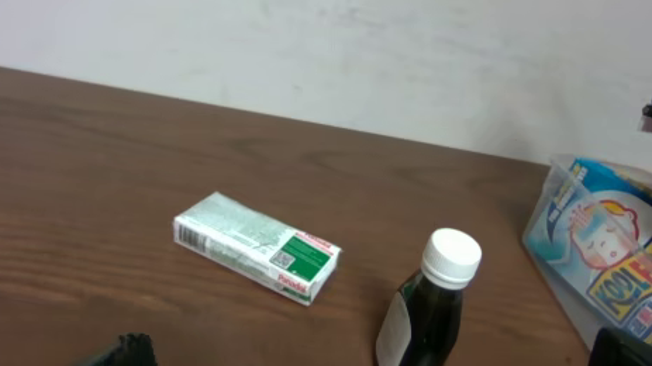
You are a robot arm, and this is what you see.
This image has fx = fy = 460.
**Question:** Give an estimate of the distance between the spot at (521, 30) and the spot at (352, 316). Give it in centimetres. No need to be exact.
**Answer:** 43cm

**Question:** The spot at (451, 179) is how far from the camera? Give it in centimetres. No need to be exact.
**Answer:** 57cm

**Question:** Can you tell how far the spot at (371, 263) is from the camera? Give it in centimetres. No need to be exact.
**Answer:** 40cm

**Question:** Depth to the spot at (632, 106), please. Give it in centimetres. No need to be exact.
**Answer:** 62cm

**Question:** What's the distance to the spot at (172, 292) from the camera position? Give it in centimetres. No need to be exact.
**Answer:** 33cm

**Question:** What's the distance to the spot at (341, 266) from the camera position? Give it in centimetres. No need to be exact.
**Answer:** 39cm

